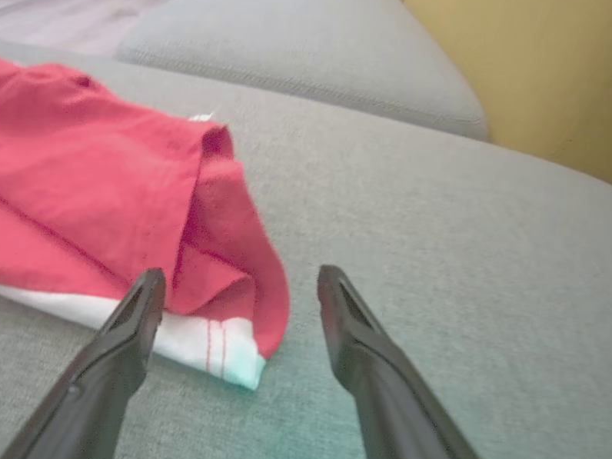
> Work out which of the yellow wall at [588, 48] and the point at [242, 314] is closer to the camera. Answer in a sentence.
Of the yellow wall at [588, 48] and the point at [242, 314], the shallower in depth is the point at [242, 314].
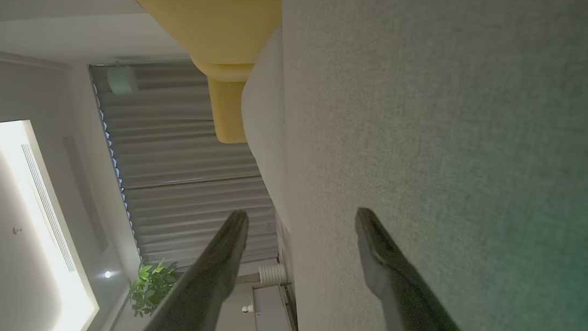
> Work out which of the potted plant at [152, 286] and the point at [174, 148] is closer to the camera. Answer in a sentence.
Of the potted plant at [152, 286] and the point at [174, 148], the shallower in depth is the potted plant at [152, 286].
